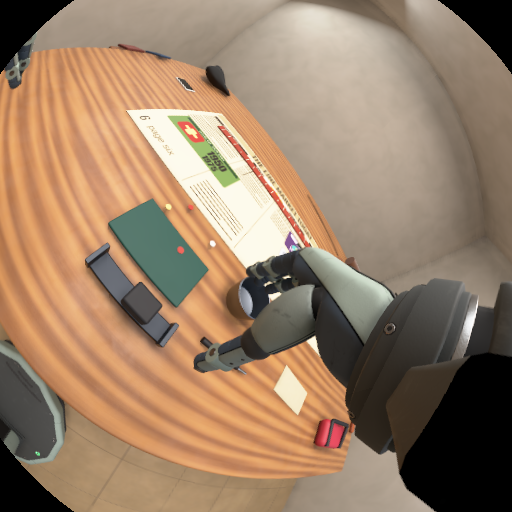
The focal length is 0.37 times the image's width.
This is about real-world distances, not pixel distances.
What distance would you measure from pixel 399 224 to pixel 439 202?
0.773 metres

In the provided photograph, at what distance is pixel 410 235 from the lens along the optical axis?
2.190m

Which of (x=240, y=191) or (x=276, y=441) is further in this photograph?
(x=240, y=191)

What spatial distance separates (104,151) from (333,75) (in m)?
2.650

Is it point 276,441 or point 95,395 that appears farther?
point 276,441

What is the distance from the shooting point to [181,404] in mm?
266

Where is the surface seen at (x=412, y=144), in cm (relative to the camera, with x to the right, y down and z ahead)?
(201.4, -143.5, 153.6)

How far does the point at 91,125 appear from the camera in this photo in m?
0.278

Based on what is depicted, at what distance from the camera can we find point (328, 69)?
1.409m

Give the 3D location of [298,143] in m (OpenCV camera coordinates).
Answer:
(0.564, -1.493, 2.164)

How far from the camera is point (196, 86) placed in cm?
77.7

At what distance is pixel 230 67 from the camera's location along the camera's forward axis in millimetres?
1729

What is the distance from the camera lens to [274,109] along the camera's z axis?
1.984m

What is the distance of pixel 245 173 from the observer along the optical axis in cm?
76.2

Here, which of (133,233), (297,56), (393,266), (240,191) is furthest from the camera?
(393,266)

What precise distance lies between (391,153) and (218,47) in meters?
2.851

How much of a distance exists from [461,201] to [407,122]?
1.436m

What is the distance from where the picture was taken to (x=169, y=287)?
0.345 metres

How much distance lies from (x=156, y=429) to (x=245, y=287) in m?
0.412

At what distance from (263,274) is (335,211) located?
105.82 inches

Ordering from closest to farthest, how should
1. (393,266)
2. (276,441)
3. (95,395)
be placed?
1. (95,395)
2. (276,441)
3. (393,266)

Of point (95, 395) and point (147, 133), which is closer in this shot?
point (95, 395)

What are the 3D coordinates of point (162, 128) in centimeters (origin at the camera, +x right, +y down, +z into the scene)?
(-30.9, -42.2, 47.3)
